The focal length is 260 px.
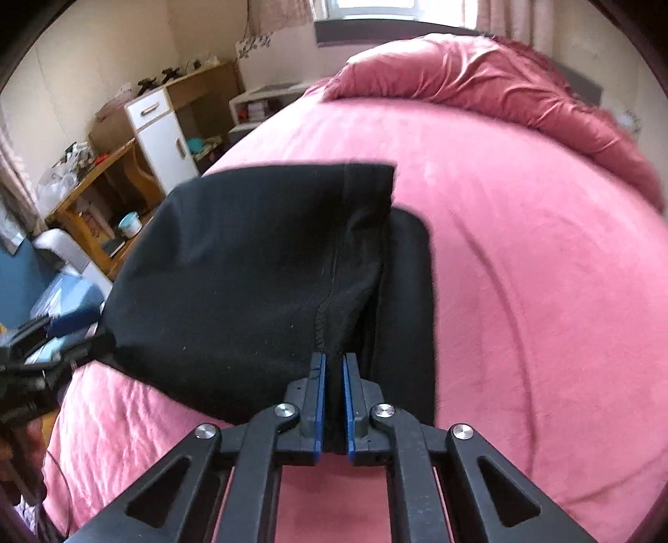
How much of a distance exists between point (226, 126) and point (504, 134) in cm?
182.3

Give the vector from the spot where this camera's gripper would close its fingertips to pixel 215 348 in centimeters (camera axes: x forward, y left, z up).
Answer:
(1.5, 7.3, 0.1)

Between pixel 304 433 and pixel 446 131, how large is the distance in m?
0.679

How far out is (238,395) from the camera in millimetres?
130

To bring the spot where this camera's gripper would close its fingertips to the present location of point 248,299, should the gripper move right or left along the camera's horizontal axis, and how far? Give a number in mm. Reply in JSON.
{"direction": "left", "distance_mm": 59}

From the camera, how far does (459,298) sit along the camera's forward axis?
0.218m

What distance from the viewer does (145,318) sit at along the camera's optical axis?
0.518ft

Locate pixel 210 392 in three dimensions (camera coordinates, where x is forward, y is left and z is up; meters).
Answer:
(0.131, 0.071, -0.060)

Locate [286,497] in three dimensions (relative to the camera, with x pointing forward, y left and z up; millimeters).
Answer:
(137, 33, -145)

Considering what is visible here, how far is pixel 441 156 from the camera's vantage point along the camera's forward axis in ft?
1.387

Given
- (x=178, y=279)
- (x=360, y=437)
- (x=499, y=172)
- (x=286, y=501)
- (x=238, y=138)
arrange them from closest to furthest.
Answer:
(x=360, y=437)
(x=286, y=501)
(x=178, y=279)
(x=499, y=172)
(x=238, y=138)

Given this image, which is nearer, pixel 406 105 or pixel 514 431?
pixel 514 431

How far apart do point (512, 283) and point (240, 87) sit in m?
1.976

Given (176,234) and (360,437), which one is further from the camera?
(176,234)

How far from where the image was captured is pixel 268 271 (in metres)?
0.187

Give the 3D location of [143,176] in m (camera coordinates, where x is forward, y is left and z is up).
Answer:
(0.983, 0.983, 0.590)

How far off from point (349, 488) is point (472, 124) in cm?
82.3

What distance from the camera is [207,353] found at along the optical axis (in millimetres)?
142

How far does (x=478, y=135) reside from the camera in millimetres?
496

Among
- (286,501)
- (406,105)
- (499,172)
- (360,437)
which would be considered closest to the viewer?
(360,437)

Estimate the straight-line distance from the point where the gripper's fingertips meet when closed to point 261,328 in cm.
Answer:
5.4

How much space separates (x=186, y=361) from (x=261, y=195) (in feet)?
0.473

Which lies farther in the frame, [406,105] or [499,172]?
[406,105]

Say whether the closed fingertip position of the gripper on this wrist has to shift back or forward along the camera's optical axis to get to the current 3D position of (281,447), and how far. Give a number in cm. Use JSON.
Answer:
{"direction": "back", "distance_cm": 6.6}

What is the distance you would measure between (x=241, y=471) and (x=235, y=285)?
0.487ft

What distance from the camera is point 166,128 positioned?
1007mm

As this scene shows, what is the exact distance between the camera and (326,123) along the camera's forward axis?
1.919 feet
